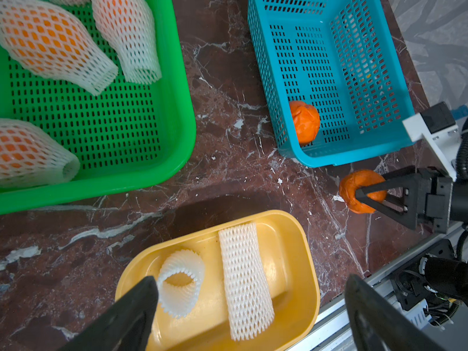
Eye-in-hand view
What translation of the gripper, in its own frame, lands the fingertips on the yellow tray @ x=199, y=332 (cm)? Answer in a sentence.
I'd say 7.2 centimetres to the left, 22.6 centimetres down and 9.3 centimetres forward.
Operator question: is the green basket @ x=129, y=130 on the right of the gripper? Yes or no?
No.
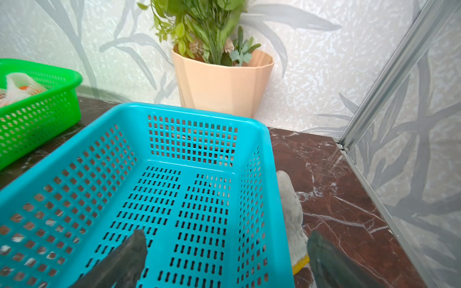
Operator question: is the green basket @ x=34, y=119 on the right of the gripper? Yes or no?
No.
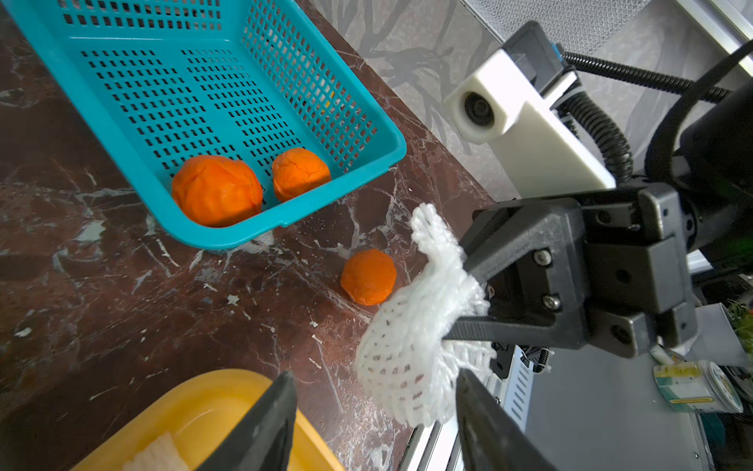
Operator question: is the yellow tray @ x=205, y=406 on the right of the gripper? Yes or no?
No.
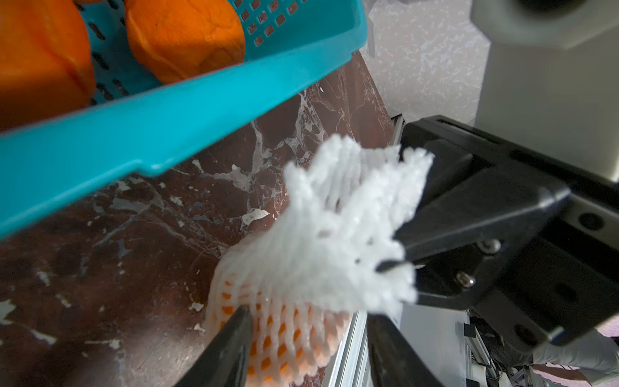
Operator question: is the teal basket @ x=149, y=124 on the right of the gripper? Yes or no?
No.
